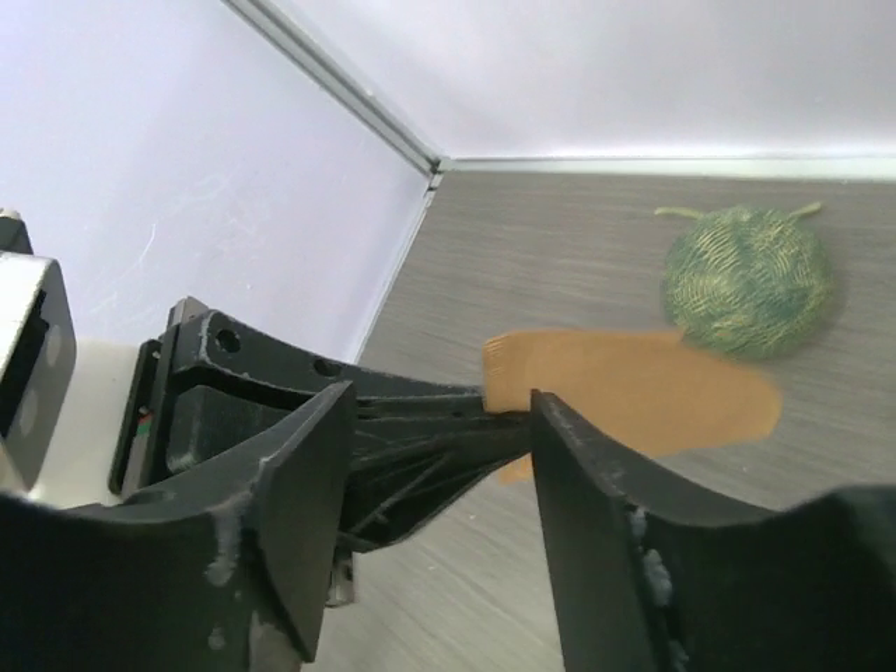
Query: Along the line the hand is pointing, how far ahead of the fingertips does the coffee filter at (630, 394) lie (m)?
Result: ~0.02 metres
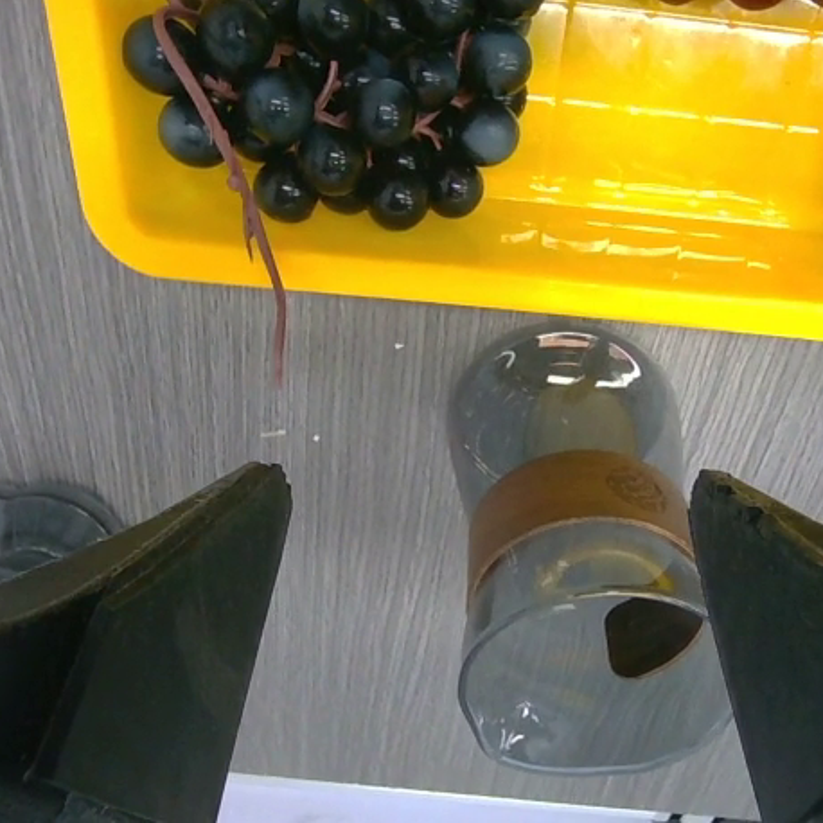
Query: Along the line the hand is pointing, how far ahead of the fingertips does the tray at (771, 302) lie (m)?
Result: ~0.06 metres
